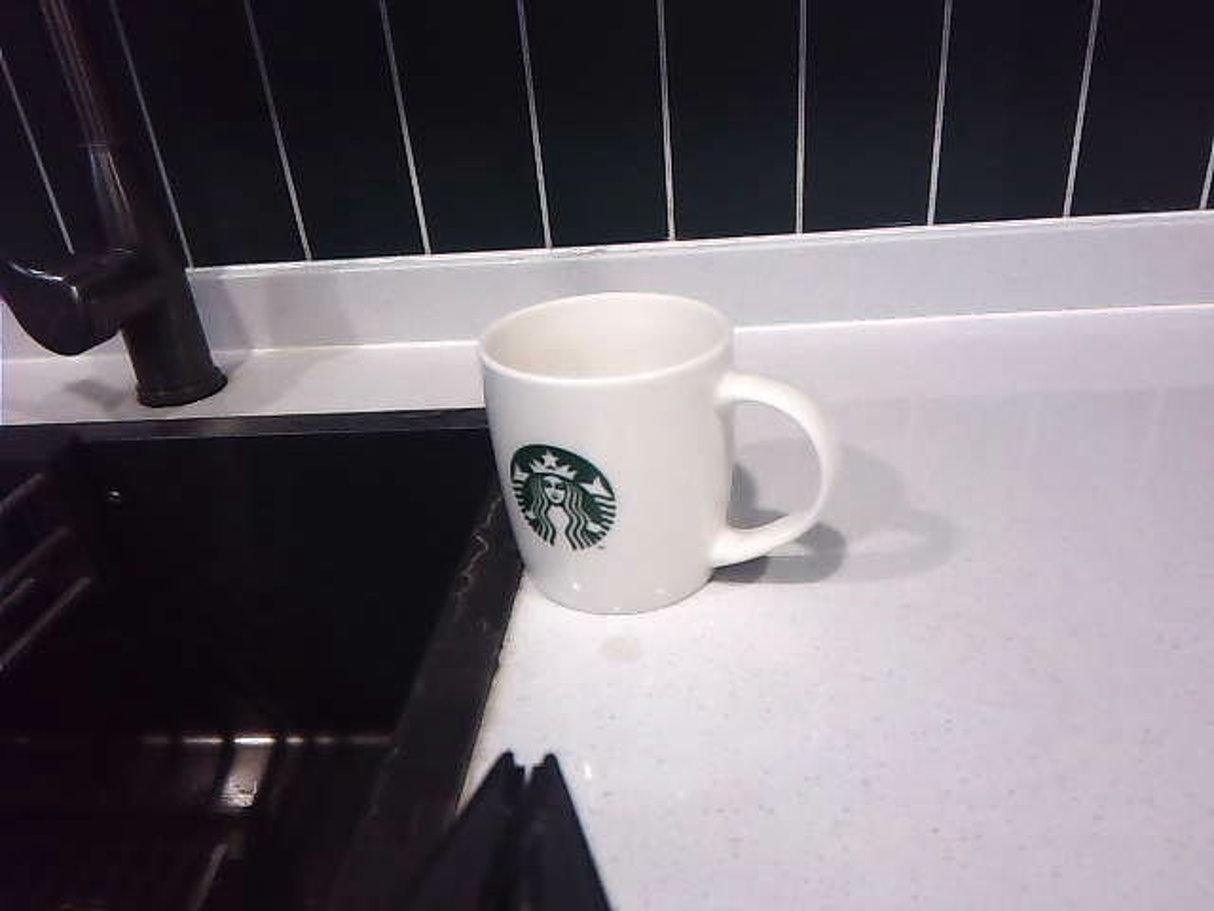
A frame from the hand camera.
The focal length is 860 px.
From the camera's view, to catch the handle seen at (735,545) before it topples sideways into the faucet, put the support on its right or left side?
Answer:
left
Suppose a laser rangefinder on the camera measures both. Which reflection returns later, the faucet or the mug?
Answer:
the faucet
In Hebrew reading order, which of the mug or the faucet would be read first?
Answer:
the mug
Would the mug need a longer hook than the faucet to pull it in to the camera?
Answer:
no
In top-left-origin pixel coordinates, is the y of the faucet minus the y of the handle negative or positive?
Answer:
negative
